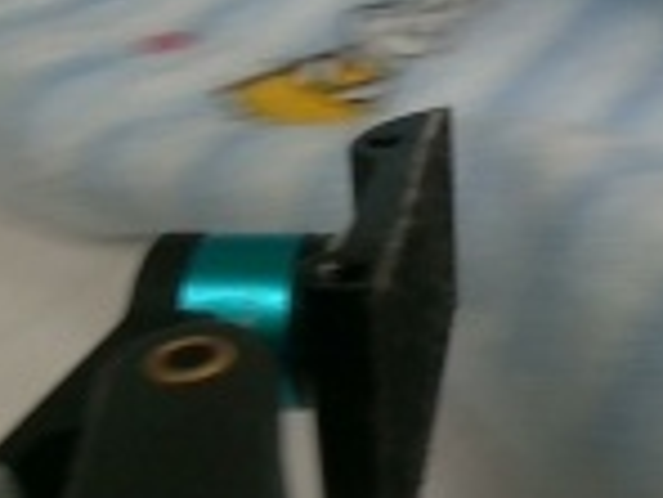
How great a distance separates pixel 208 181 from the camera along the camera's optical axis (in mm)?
162

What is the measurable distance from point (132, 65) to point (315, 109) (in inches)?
1.47

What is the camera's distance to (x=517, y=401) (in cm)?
12.1

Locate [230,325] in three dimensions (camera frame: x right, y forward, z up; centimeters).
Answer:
(-0.7, 7.3, -0.5)

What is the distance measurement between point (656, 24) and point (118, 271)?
10.7 centimetres

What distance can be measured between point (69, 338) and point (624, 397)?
0.087m

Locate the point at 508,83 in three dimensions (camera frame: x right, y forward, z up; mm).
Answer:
(32, 175, 30)

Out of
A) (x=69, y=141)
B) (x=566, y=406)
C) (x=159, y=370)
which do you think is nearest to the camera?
(x=159, y=370)

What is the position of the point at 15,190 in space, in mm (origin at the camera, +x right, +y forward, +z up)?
(-51, 177, 10)

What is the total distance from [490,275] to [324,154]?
0.038 metres

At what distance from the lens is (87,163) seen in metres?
0.175

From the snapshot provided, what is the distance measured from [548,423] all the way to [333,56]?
0.298 ft

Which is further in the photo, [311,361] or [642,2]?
[642,2]

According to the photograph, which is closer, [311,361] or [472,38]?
[311,361]

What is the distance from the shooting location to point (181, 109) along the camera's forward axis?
0.177 meters

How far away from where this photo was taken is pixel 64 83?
0.621ft

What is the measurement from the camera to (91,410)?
2.61 inches

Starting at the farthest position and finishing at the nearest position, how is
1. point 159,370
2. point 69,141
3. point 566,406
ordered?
point 69,141
point 566,406
point 159,370

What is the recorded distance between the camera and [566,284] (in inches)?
4.86

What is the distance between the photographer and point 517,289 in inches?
5.03

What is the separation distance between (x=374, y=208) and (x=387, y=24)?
4.43 inches

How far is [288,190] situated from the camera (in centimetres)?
15.0

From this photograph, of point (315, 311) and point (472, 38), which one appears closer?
point (315, 311)
